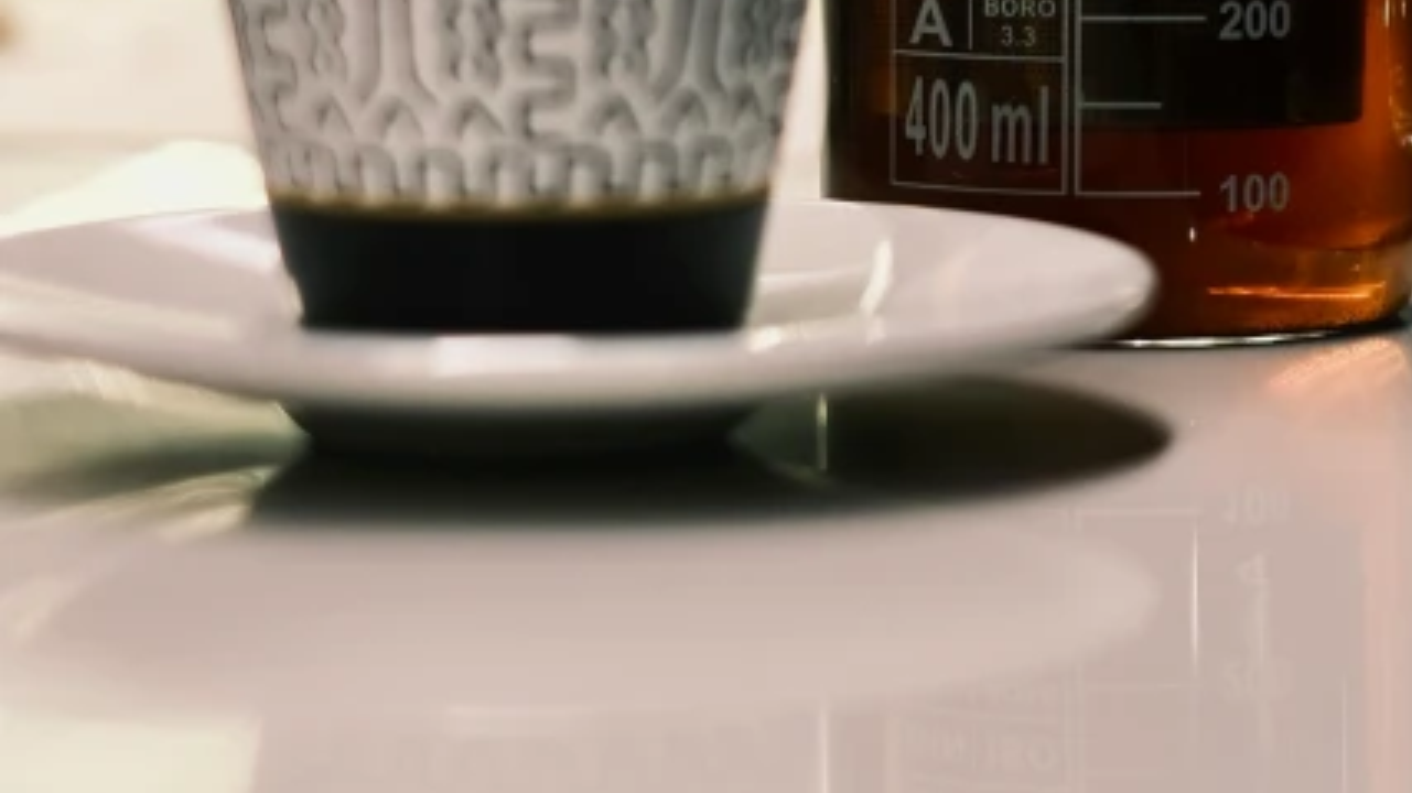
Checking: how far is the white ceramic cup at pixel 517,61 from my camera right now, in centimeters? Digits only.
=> 64.5
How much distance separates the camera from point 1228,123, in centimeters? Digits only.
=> 72.1
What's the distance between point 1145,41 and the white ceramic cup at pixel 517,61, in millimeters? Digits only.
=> 107
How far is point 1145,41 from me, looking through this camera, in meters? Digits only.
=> 0.719
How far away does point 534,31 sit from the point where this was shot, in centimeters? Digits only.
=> 64.5
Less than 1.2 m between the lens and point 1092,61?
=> yes
